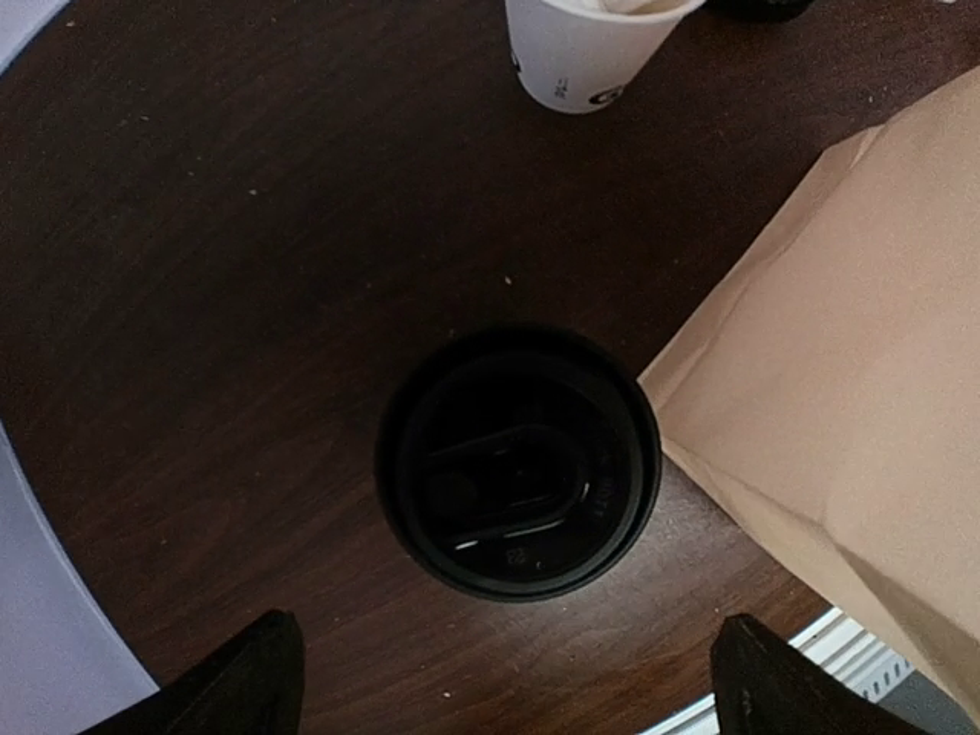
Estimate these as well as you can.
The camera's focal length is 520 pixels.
Does the black lid at pixel 518,447 measure less than 50 millimeters from side to side? Answer in JSON.
Answer:
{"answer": false}
